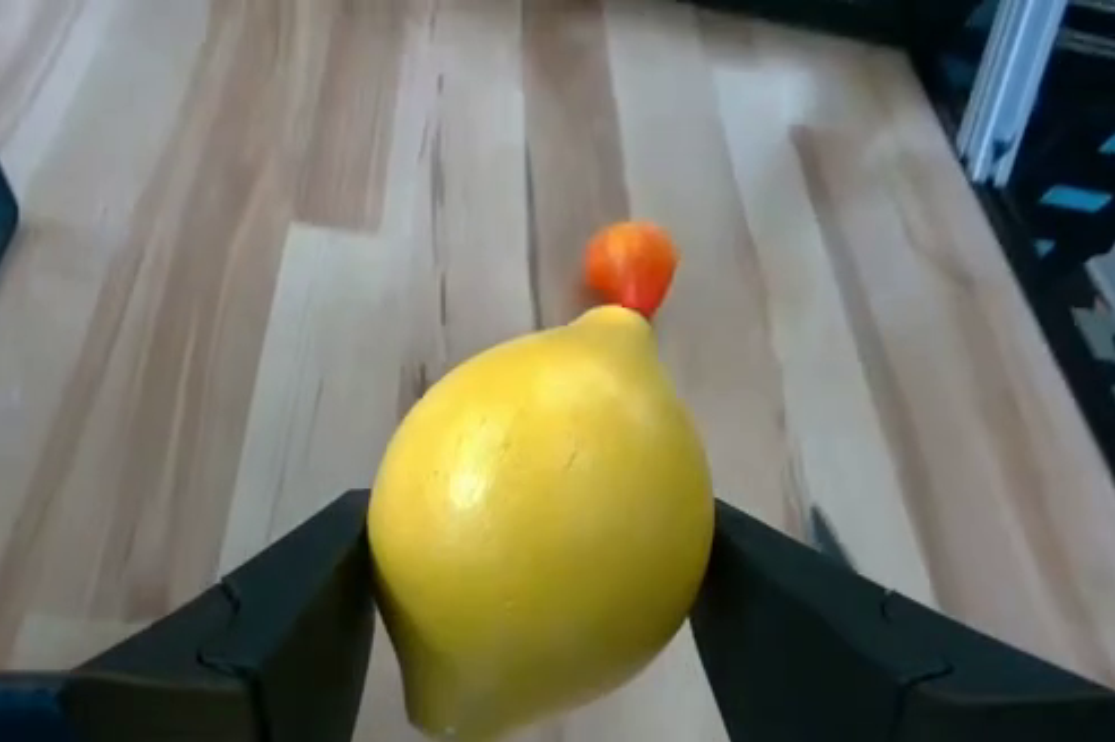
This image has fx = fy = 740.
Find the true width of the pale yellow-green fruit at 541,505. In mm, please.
Approximately 44 mm
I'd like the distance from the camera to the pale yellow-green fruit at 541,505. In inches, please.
Approximately 3.2 in
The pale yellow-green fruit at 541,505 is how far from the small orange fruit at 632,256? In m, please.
Approximately 0.188 m
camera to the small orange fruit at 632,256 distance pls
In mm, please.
Approximately 252 mm
